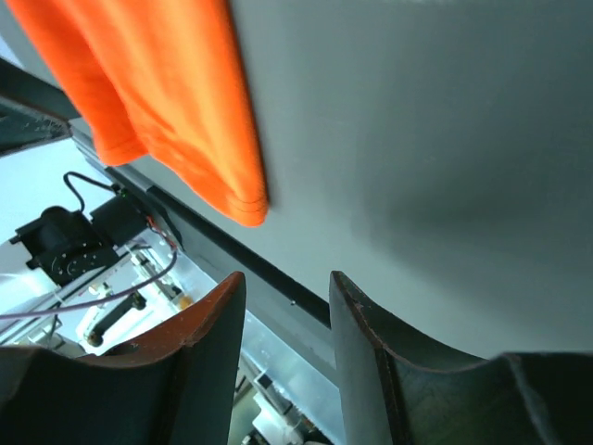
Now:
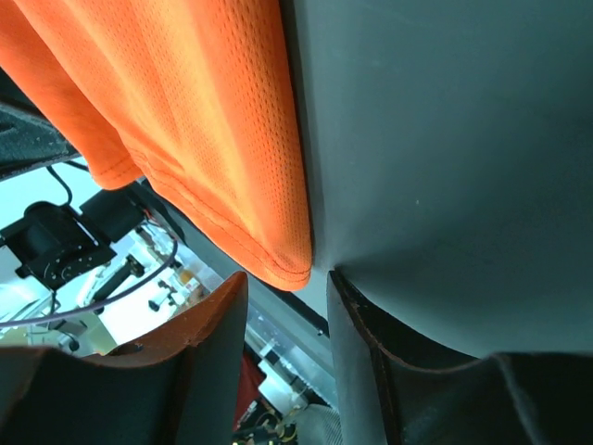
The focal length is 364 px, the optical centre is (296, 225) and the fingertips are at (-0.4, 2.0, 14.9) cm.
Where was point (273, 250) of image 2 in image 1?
[235, 186]
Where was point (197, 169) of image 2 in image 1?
[185, 128]
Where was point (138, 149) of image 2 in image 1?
[142, 123]
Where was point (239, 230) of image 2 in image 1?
[213, 177]
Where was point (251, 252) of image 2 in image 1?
[221, 193]
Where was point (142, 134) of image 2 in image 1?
[146, 105]
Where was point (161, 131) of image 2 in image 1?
[160, 98]
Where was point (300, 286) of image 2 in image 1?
[258, 219]
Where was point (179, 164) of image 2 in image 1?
[172, 128]
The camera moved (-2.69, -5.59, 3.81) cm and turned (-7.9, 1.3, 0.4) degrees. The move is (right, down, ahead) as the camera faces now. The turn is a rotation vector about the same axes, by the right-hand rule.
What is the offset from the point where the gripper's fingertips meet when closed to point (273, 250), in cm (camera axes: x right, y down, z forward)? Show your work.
In image 1: (235, 186)
Lens distortion: small
Without the rotation = (235, 186) rotated by (7.9, -1.3, -0.4) degrees = (224, 134)
Shift in y = 134 - 250 = -116 px
Pixels from centre = 134 - 225 = -91 px
Depth = (focal length × move down - pixels from centre × move ahead) / shift = (364 × (-5.59) - (-91) × 3.81) / (-116) = (-2034.76 - (-346.71)) / (-116) = -1688.05 / (-116) = 14.6 cm
Right of the camera = (x - centre x) × depth / focal length = (273 - 296) × 14.6 / 364 = -0.9 cm
Down from the camera = (y - centre y) × depth / focal length = (250 - 225) × 14.6 / 364 = 1.0 cm
Offset = (right, down, depth) - fingertips = (-0.9, 1.0, 14.6) - (-0.4, 2.0, 14.9) = (-0.5, -1.0, -0.3) cm
Would the fingertips close on that exact spot? maybe
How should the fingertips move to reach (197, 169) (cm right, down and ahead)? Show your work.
In image 1: (185, 128)
Lens distortion: small
Without the rotation = (185, 128) rotated by (7.9, -1.3, -0.4) degrees = (169, 72)
Shift in y = 72 - 169 = -97 px
Pixels from centre = 72 - 225 = -153 px
Depth = (focal length × move down - pixels from centre × move ahead) / shift = (364 × (-5.59) - (-153) × 3.81) / (-97) = (-2034.76 - (-582.93)) / (-97) = -1451.83 / (-97) = 15.0 cm
Right of the camera = (x - centre x) × depth / focal length = (197 - 296) × 15.0 / 364 = -4.1 cm
Down from the camera = (y - centre y) × depth / focal length = (169 - 225) × 15.0 / 364 = -2.3 cm
Offset = (right, down, depth) - fingertips = (-4.1, -2.3, 15.0) - (-0.4, 2.0, 14.9) = (-3.7, -4.3, 0.1) cm
Would the fingertips close on that exact spot? no
